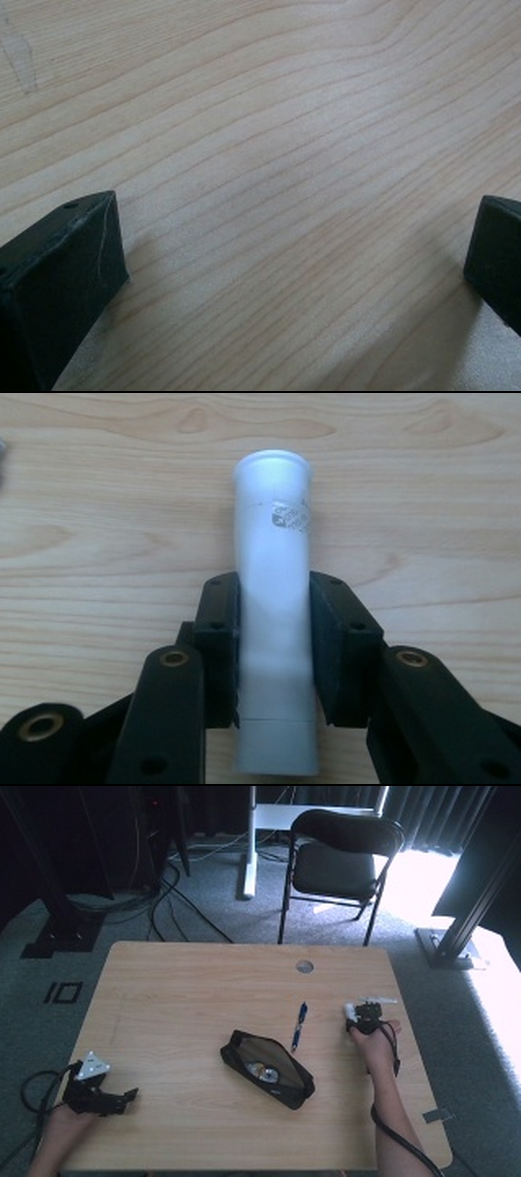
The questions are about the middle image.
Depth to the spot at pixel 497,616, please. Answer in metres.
Estimated at 0.119 metres.
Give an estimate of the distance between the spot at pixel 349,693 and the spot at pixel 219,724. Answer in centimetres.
Around 3.0 centimetres, point to point.
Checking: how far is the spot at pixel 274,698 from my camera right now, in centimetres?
The depth is 8.4 centimetres.
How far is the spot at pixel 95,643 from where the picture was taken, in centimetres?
Estimated at 11.0 centimetres.
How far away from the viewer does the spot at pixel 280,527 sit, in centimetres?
Estimated at 9.5 centimetres.
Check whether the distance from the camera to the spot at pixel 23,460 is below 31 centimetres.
Yes
